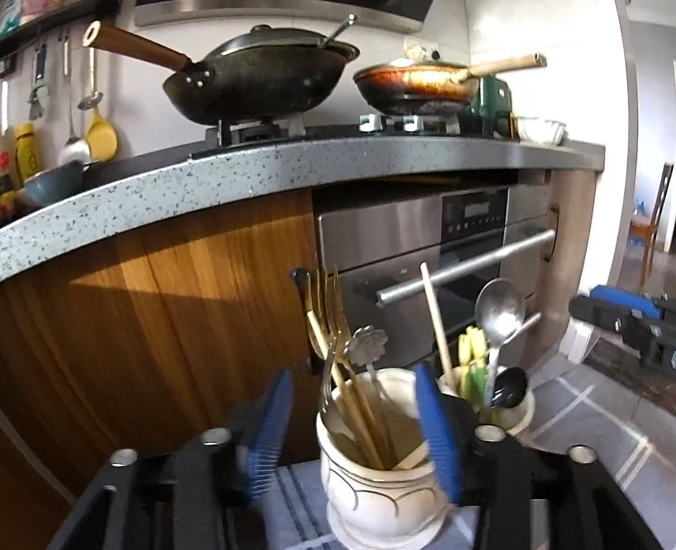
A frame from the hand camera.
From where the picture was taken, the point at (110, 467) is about 0.06 meters away.
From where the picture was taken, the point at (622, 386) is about 0.85 meters away.
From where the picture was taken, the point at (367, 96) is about 0.72 meters away.
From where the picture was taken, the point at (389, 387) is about 0.20 meters away.
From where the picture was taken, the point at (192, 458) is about 0.07 meters away.
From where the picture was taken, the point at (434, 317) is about 0.25 meters away.
